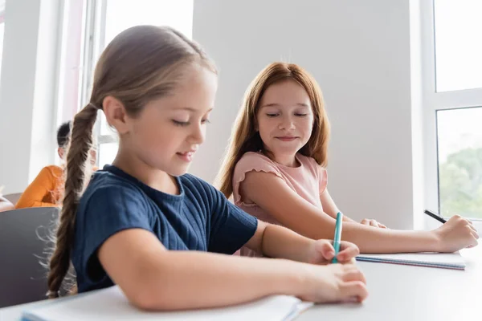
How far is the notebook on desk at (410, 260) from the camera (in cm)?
84.8
